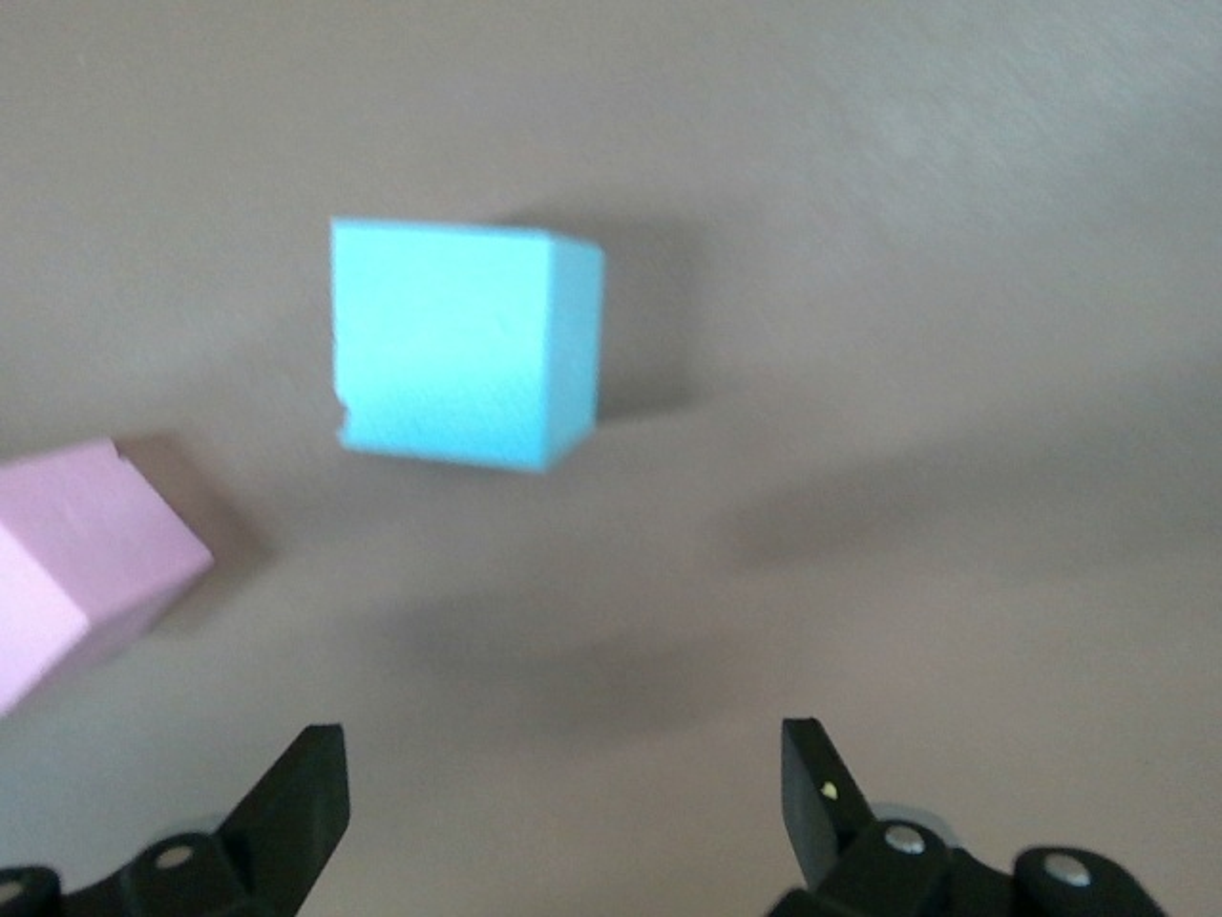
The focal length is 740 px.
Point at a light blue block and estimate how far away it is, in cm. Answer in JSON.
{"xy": [468, 325], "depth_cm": 17.2}
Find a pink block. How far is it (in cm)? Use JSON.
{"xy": [96, 553], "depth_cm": 25.0}
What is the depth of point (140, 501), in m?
0.278
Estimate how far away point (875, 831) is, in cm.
10.7
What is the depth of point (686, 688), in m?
0.262
